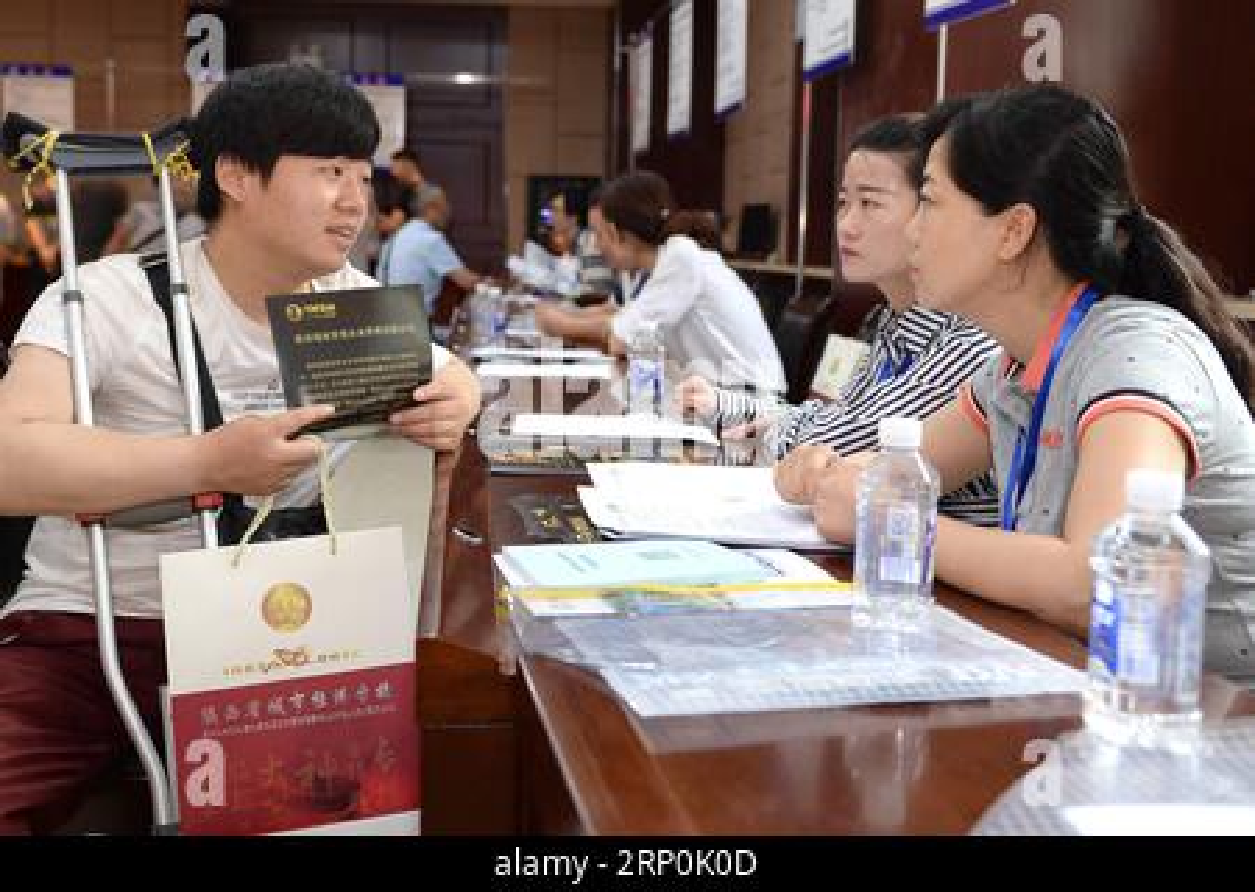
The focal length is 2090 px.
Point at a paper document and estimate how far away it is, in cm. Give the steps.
Position in the image: (640, 600)
Edges: (514, 597), (849, 586)
Span in the image = sqrt((849 - 514)^2 + (597 - 586)^2) = 335 px
Actual span: about 29.0 cm
Distance from the camera = focal length * actual span / span in the image = 2090 * 29.0 / 335 = 180.9 cm
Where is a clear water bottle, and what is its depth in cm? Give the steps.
Position in the image: (1147, 617)
Edges: (1139, 742), (1155, 472)
Span in the image = sqrt((1155 - 1139)^2 + (742 - 472)^2) = 270 px
Actual span: about 20.1 cm
Distance from the camera = focal length * actual span / span in the image = 2090 * 20.1 / 270 = 155.6 cm
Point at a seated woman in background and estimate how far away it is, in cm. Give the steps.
Position in the image: (902, 327)
Edges: (801, 500), (913, 121)
Span in the image = sqrt((913 - 801)^2 + (500 - 121)^2) = 395 px
Actual span: about 51.0 cm
Distance from the camera = focal length * actual span / span in the image = 2090 * 51.0 / 395 = 269.8 cm
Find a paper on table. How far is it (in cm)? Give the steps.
Position in the image: (801, 664)
Edges: (573, 648), (1080, 675)
Span in the image = sqrt((1080 - 573)^2 + (675 - 648)^2) = 508 px
Actual span: about 39.9 cm
Distance from the camera = focal length * actual span / span in the image = 2090 * 39.9 / 508 = 164.2 cm
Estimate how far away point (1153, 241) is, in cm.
202.5
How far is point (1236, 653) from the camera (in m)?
1.953
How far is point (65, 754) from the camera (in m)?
2.050
